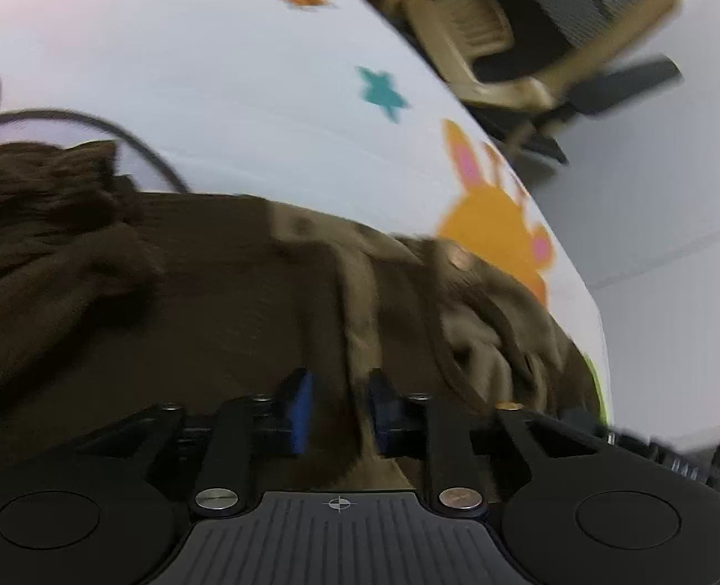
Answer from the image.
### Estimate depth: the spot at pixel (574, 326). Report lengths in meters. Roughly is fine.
0.41 meters

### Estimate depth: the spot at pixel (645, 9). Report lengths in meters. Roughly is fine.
0.40 meters

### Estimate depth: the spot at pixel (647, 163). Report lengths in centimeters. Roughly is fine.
78 centimeters

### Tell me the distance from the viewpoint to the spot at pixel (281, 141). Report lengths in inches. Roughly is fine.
8 inches

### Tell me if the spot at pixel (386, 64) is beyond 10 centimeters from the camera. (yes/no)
yes

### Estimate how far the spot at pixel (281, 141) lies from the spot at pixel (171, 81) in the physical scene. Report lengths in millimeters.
69 millimeters

